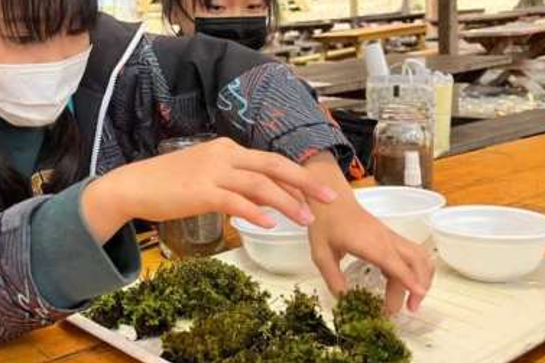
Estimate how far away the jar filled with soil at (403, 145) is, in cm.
149.7
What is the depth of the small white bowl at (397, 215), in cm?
116.3
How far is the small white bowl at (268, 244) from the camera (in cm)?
106.2
